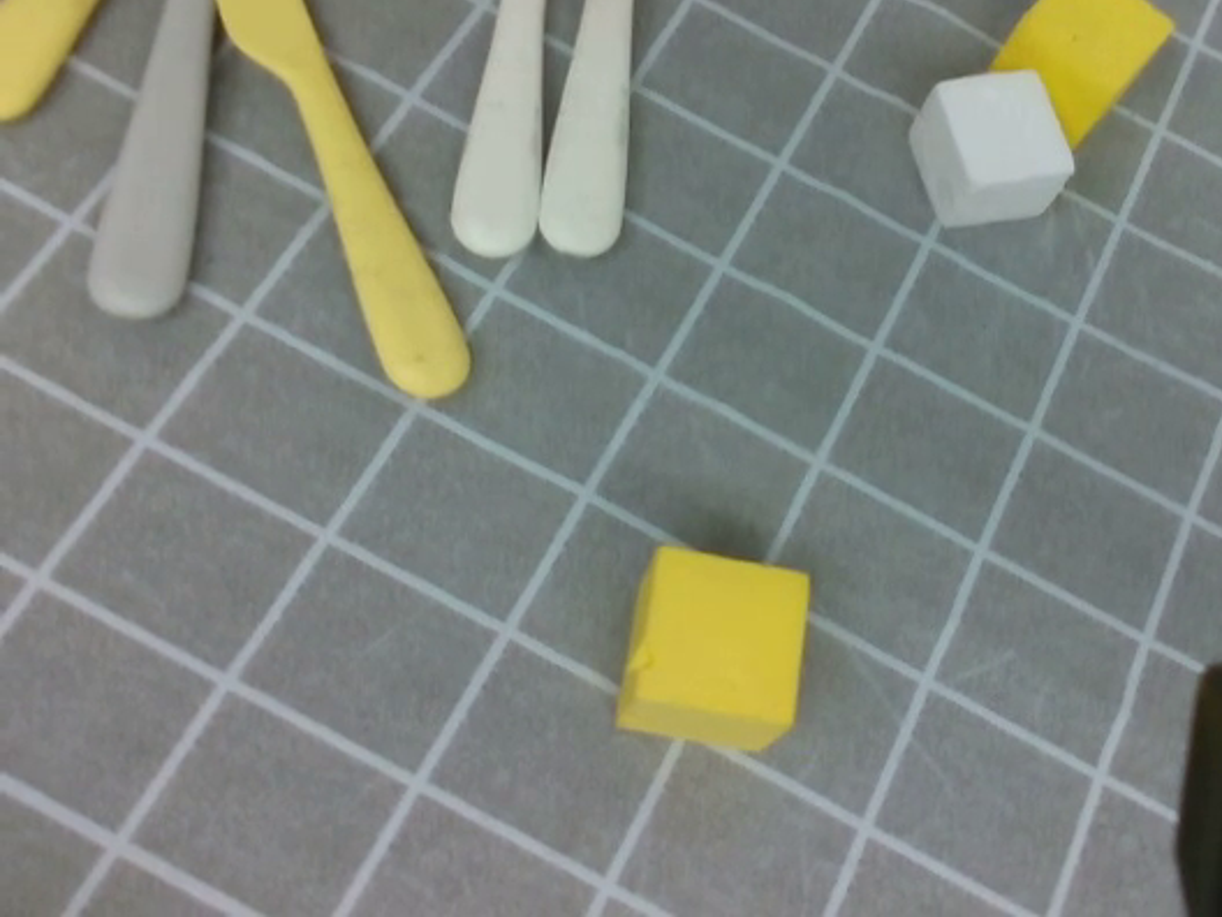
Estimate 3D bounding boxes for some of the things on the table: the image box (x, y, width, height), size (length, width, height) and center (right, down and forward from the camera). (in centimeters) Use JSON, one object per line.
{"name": "yellow cube", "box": [618, 546, 192, 204], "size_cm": [3.8, 3.7, 3.7], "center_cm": [2.2, 4.7, 33.0]}
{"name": "white cube", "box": [910, 72, 164, 155], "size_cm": [3.8, 3.5, 3.0], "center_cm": [10.7, -8.7, 39.7]}

